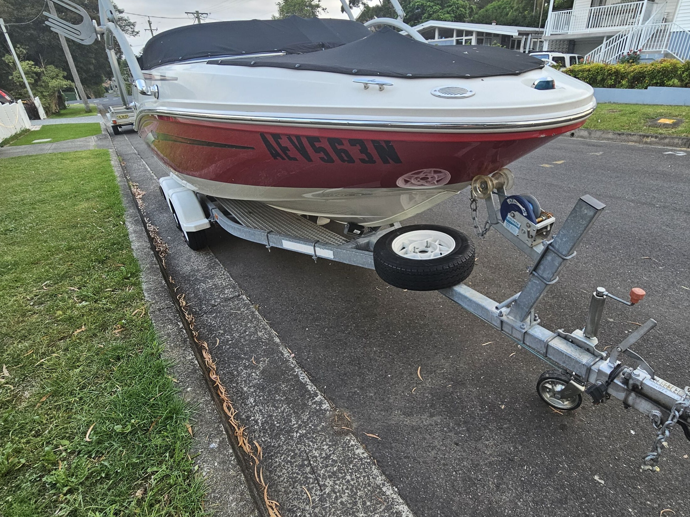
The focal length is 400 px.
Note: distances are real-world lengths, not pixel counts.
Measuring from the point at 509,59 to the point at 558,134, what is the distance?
2.12 ft

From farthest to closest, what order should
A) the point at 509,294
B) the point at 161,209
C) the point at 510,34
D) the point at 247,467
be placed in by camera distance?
the point at 510,34 → the point at 161,209 → the point at 509,294 → the point at 247,467

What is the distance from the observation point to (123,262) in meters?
3.56

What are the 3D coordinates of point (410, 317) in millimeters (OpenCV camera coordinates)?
(452, 396, 2695)

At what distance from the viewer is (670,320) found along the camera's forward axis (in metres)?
2.33

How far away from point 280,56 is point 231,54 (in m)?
0.93

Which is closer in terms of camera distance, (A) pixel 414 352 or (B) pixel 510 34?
(A) pixel 414 352

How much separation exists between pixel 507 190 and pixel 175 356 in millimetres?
2108

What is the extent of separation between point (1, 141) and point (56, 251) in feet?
33.6

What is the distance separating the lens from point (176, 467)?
1.70m

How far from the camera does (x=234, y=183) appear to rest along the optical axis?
297 cm

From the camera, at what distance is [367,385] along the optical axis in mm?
2172

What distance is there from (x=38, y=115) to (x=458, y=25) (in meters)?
23.4

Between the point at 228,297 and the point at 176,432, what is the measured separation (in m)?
1.36

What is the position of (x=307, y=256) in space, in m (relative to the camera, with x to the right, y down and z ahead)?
(-0.32, -0.02, 3.63)

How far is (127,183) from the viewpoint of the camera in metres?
6.53

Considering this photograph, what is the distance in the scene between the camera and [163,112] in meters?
3.23

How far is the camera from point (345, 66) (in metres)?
2.12

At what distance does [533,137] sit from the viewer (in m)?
1.88

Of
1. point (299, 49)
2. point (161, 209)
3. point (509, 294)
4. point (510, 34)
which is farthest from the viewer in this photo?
point (510, 34)

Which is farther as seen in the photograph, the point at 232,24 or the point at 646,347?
the point at 232,24

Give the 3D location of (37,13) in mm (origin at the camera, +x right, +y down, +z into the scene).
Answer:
(-22307, -17963, 31836)

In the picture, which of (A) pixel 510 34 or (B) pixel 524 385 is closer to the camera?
(B) pixel 524 385
